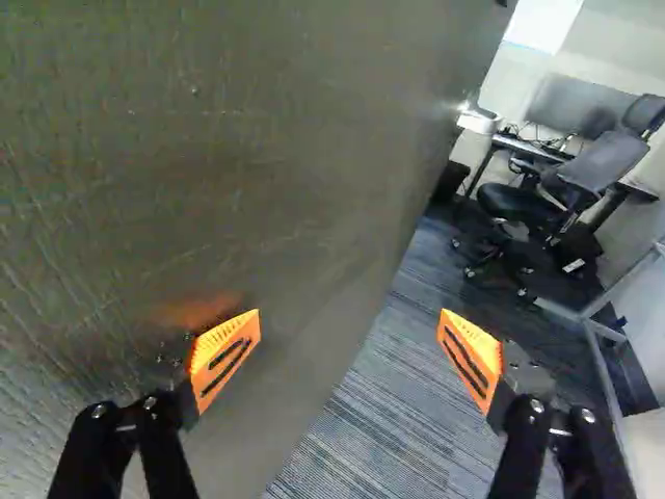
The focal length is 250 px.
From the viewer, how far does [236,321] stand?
166mm

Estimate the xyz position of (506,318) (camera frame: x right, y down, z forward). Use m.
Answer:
(1.006, 0.358, 1.505)

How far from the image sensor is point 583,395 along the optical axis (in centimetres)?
118.3

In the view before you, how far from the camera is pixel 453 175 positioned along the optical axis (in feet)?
8.198

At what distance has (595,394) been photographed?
3.942 ft

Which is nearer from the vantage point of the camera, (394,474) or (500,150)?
(394,474)

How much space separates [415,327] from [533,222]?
0.969 meters

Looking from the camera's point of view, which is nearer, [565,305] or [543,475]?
[543,475]

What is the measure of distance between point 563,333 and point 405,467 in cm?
133.7

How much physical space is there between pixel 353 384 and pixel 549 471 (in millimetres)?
802

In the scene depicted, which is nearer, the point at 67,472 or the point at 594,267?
the point at 67,472

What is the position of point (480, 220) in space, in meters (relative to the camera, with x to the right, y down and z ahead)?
(1.415, -0.396, 2.520)

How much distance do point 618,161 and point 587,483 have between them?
6.501ft

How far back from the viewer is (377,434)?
0.907 metres

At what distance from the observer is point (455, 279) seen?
5.606 ft

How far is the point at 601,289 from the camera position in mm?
1878

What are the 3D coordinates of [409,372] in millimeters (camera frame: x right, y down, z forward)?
(308, 509, 1118)

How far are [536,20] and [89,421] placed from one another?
307.4cm

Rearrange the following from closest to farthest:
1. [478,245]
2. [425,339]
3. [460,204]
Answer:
[425,339]
[478,245]
[460,204]

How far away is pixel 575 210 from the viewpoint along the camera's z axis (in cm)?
134.9

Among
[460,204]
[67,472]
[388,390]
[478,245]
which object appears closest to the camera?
[67,472]

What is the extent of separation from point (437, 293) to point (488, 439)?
0.773m

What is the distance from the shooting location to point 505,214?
1504 mm
